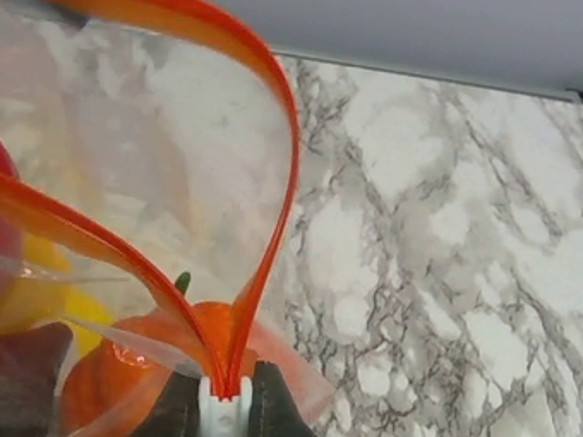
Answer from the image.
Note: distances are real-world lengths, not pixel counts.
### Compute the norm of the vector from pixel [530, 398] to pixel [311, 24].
0.369 m

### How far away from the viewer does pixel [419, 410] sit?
0.399 m

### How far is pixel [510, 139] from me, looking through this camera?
0.593 m

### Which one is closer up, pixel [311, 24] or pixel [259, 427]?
pixel [259, 427]

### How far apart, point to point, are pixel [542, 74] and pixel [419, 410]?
0.435 m

